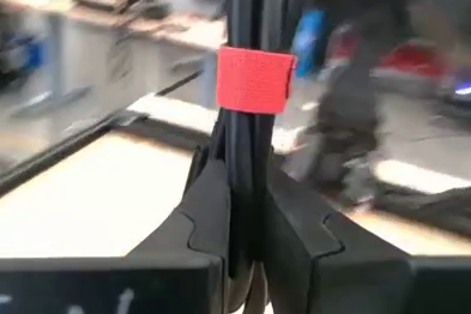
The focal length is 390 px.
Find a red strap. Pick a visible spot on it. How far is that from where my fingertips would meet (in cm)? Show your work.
Where the fingertips would meet: at (245, 182), depth ≈ 11.0 cm
Red strap: at (252, 70), depth ≈ 7.7 cm
Ahead = object depth − fingertip depth = 7.7 − 11.0 = -3.3 cm
Right of the fingertips ≈ -0.2 cm
Down from the fingertips ≈ -2.8 cm
Straight-line distance = √(ahead² + right² + down²) = √((-3.3)² + (-0.2)² + (-2.8)²) = 4.3 cm
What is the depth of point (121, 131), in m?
0.658
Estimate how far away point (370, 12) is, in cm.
18.2
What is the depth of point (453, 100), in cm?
339.4
